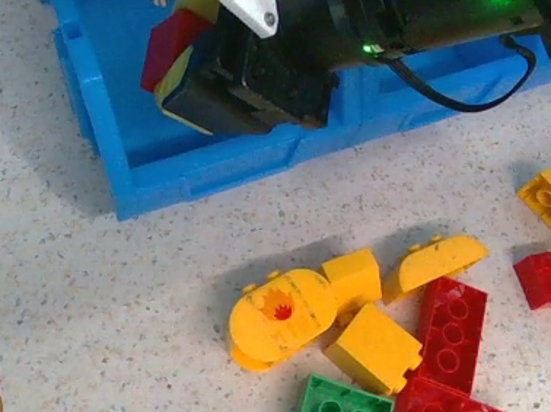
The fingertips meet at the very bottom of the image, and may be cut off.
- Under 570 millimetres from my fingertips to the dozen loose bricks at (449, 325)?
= yep
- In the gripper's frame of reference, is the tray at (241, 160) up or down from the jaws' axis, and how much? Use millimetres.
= 63 down
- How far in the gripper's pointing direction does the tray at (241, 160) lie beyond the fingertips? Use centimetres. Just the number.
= 23.0
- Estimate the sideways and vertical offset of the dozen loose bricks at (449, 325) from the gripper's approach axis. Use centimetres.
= 10.1 right and 15.0 down
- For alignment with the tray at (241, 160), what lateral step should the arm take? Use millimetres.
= 21 left
